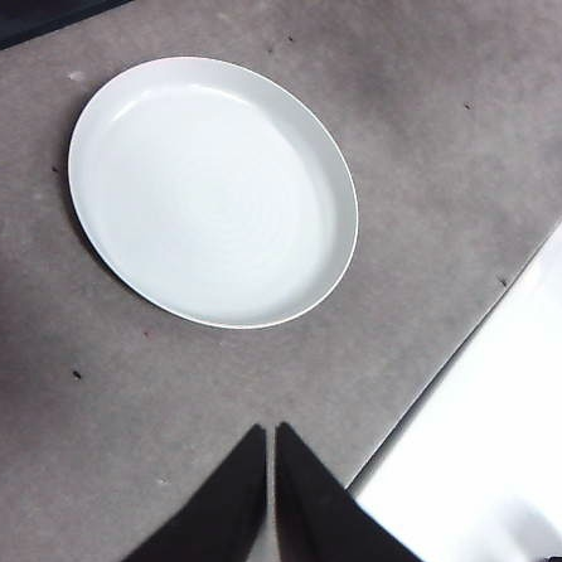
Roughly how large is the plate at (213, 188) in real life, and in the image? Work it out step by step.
Physical size ≈ 18.7 cm
Edges: (77, 124), (349, 260)
Size in pixels = √((349 − 77)² + (260 − 124)²) = 304 px
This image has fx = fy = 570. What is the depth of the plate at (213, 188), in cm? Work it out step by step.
Distance from the camera = focal length × physical size / size in pixels = 570 × 18.7 / 304 = 35.1 cm
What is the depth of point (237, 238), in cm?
36.5
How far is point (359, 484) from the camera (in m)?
0.35
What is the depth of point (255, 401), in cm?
33.9
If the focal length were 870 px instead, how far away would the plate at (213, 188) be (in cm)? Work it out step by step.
Distance from the camera = focal length × physical size / size in pixels = 870 × 18.7 / 304 = 53.5 cm
